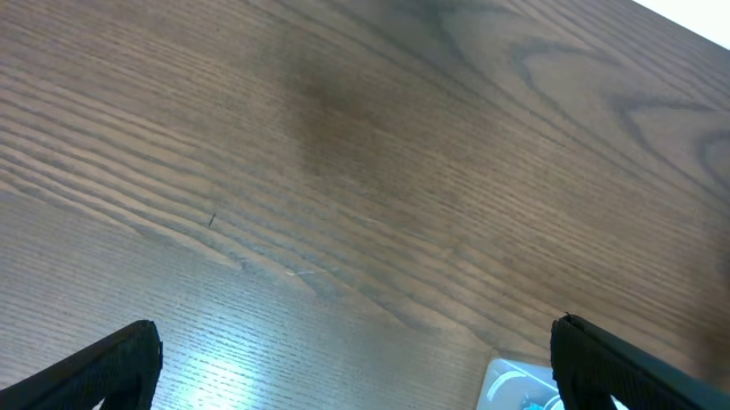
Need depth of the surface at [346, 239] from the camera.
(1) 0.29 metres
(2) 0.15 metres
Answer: 1
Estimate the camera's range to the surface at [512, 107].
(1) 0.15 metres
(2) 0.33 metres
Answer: 2
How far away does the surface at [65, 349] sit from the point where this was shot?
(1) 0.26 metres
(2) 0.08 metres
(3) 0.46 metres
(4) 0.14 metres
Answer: 1
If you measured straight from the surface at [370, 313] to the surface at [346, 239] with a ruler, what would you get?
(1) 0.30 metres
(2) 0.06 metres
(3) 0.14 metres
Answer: 2
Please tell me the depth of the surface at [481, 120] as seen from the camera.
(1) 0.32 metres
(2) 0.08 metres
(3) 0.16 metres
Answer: 1
